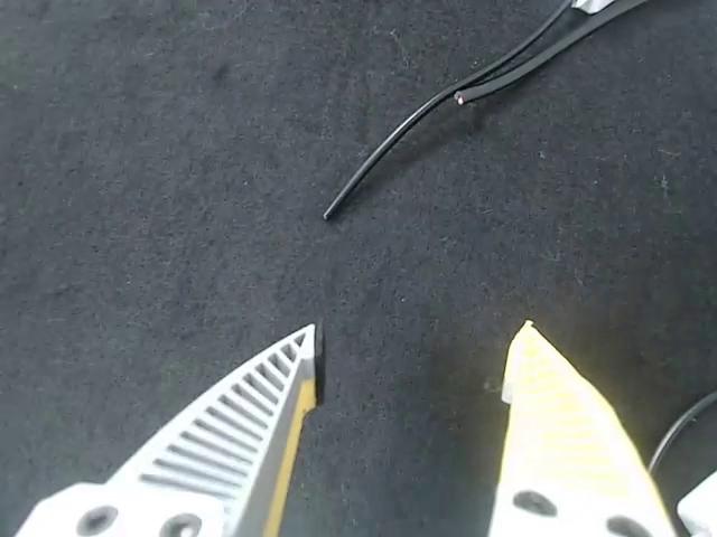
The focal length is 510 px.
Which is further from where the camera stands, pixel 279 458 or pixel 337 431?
pixel 337 431

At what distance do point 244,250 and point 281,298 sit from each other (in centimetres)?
2.4

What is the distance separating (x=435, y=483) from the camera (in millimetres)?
164

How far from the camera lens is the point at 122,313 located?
18.6 centimetres

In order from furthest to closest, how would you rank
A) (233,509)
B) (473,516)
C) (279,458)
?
(473,516) → (279,458) → (233,509)

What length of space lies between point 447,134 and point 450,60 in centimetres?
3.3

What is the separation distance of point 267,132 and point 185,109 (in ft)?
0.118

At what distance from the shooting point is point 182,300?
0.609 feet

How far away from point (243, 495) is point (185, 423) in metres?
0.020

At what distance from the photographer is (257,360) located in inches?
4.40

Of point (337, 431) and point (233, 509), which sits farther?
point (337, 431)

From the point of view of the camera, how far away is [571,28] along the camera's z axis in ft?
0.679

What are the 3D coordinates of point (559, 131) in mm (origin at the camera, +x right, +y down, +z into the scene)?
(81, -50, 195)

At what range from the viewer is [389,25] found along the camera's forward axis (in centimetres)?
21.3

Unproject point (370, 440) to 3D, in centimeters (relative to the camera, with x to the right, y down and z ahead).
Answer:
(0.8, 5.9, 16.8)

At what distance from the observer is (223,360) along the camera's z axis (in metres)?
0.179

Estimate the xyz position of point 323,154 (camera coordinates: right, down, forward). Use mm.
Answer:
(-9, -42, 198)

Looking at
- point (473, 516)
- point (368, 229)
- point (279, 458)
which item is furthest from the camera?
point (368, 229)

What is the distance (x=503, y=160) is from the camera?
0.193m

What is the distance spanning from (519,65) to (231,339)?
0.505ft

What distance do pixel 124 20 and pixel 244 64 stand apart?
6.0 centimetres

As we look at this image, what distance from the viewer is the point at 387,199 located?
191 millimetres

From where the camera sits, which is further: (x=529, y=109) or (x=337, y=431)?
(x=529, y=109)
